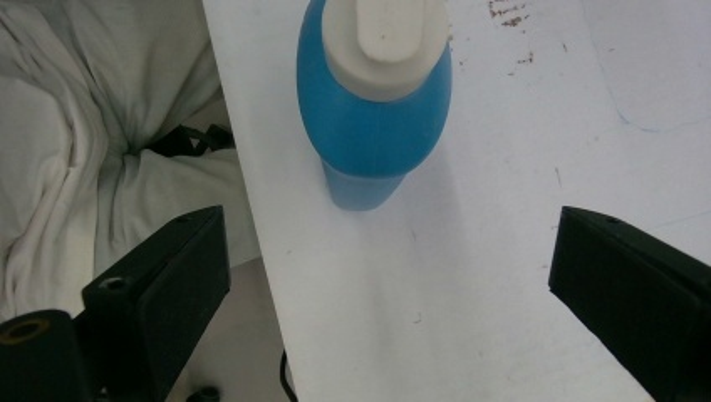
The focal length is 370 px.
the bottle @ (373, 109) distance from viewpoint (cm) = 10.7
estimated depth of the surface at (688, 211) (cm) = 28.5
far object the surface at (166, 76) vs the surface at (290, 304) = surface at (166, 76)
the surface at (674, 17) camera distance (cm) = 30.1
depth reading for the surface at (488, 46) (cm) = 29.3
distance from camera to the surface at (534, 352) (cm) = 27.1
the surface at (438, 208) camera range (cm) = 28.0
